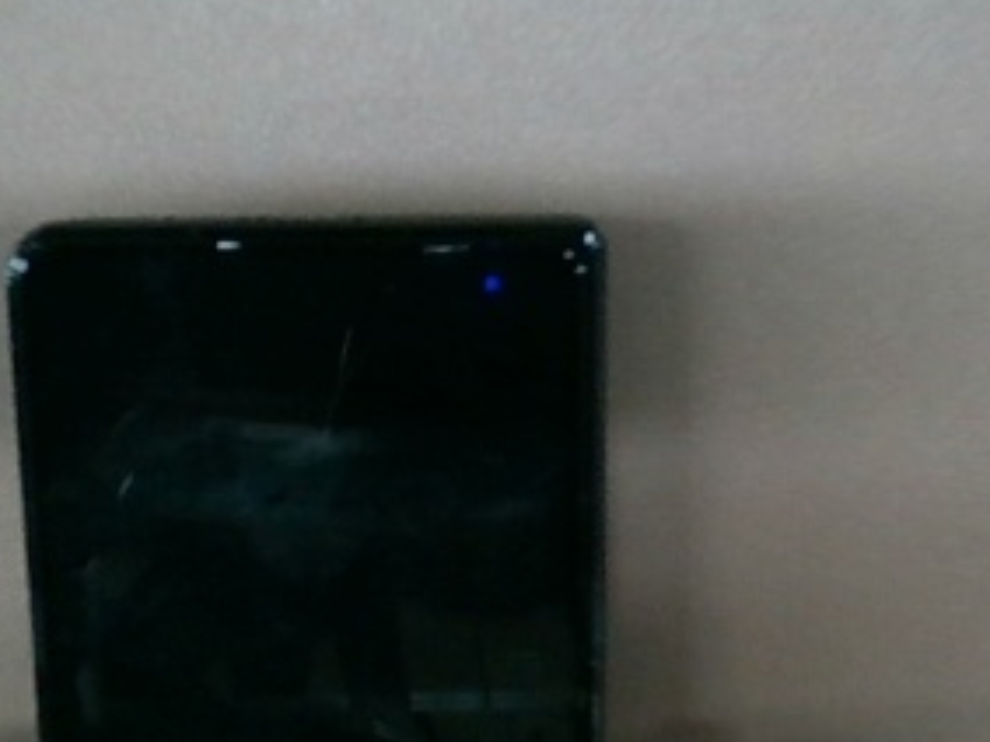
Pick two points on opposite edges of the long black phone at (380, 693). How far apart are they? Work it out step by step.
Physical span ≈ 6.4 cm
Endpoints: (36, 693), (603, 693)
Span in the image = 603 - 36 = 567 px
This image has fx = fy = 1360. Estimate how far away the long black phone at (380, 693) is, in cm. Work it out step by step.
Distance = focal length × physical span / span in the image = 1360 × 6.4 / 567 = 15.4 cm
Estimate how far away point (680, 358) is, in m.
0.166
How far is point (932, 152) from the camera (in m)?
0.161
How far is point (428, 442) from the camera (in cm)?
14.5
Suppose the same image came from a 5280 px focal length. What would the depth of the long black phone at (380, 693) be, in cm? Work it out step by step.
Distance = focal length × physical span / span in the image = 5280 × 6.4 / 567 = 59.6 cm
